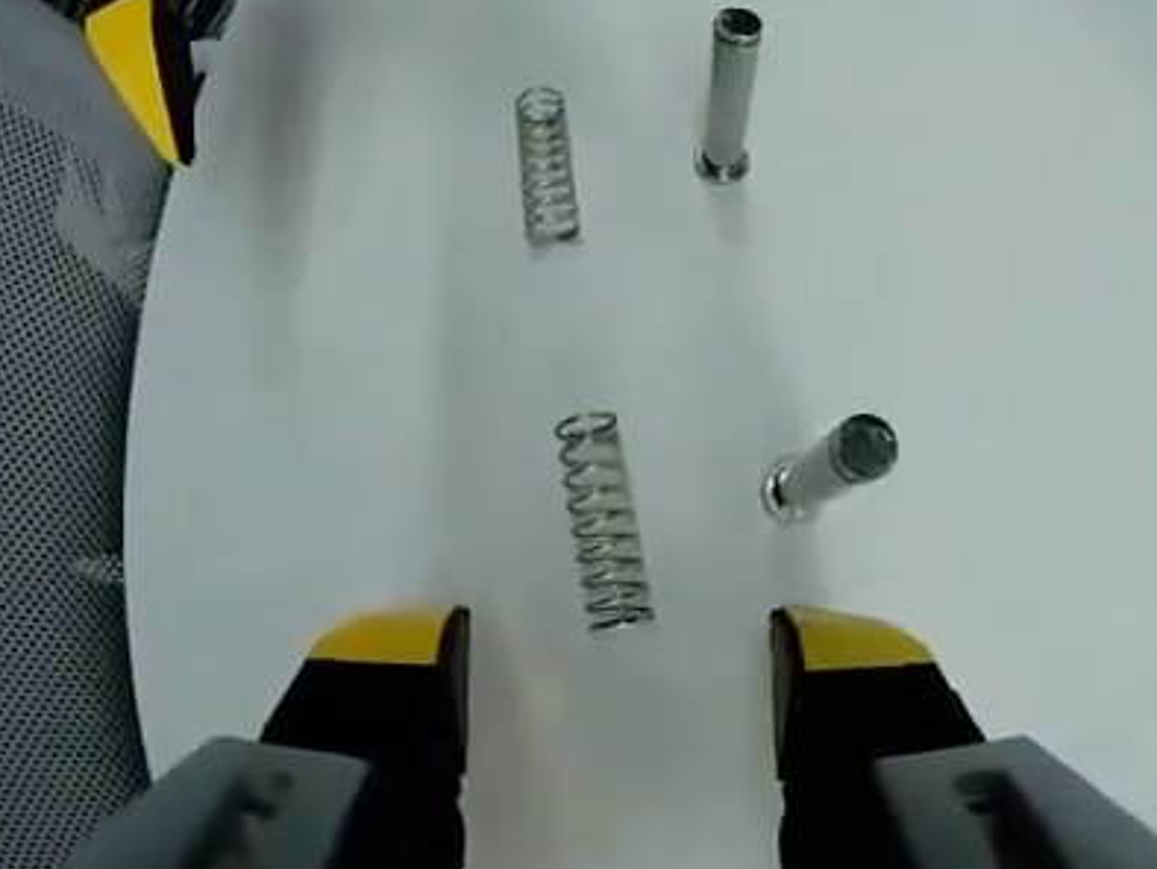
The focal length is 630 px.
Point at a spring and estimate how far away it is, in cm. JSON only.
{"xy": [612, 571], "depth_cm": 14.6}
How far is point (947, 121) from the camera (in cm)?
19.7
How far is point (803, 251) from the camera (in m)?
0.178
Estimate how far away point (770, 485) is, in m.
0.150
